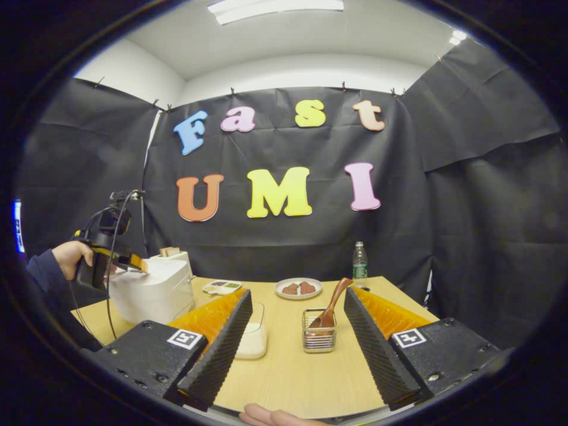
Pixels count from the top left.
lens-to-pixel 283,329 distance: 42.7 cm.
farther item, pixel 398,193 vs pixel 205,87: Pixel 205,87.
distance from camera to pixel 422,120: 80.5 cm.
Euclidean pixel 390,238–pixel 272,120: 104.7 cm.
